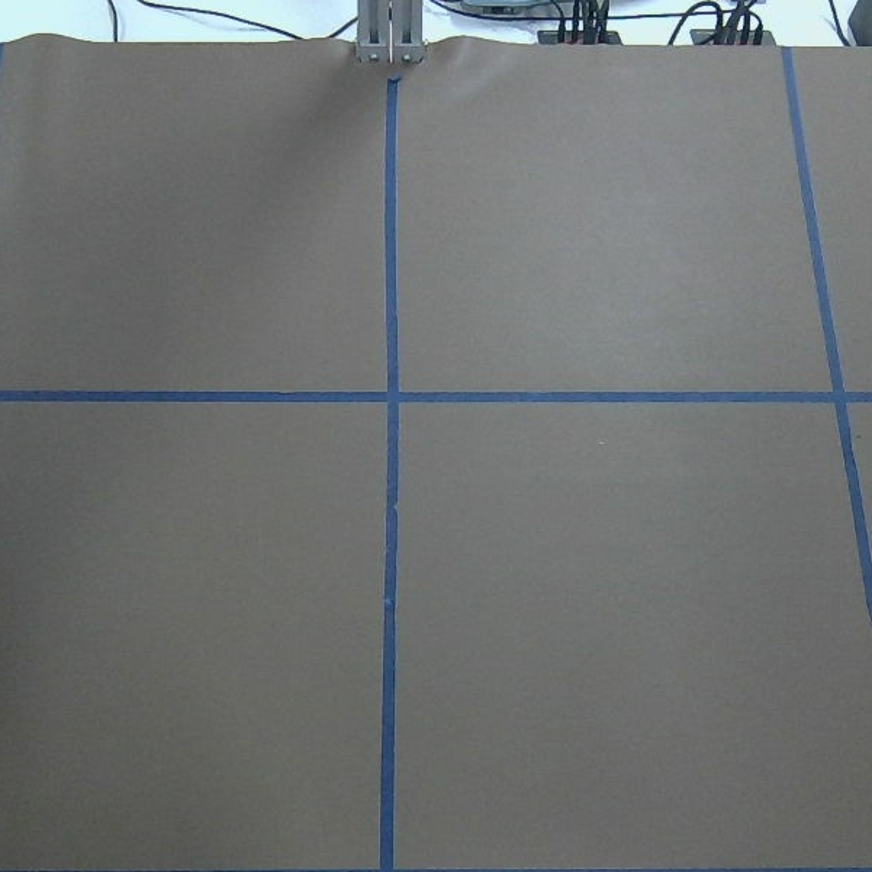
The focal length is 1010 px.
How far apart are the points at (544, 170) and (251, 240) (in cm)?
29.5
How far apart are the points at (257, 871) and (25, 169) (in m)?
0.694
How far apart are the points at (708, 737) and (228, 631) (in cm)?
39.4
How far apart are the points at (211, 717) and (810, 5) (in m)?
1.086
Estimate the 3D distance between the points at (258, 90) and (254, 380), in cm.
33.6
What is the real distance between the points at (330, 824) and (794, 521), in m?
0.463
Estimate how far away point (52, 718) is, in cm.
79.5
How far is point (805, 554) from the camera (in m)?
0.854
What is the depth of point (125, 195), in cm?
97.7
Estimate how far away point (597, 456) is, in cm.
88.7
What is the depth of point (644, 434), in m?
0.893
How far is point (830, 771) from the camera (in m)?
0.789
